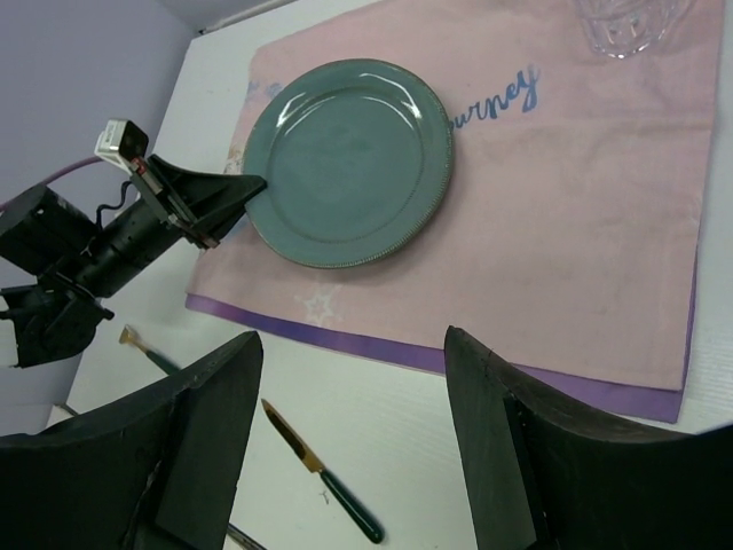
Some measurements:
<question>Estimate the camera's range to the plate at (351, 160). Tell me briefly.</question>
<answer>Maybe 483 mm.</answer>
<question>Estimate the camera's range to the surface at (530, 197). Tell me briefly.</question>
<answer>Maybe 379 mm.</answer>
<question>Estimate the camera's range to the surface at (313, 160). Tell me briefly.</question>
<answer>Maybe 499 mm.</answer>
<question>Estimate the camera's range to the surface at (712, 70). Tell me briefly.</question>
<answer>Maybe 327 mm.</answer>
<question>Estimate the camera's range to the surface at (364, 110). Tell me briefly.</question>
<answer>Maybe 494 mm.</answer>
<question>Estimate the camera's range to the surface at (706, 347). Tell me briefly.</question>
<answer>Maybe 287 mm.</answer>
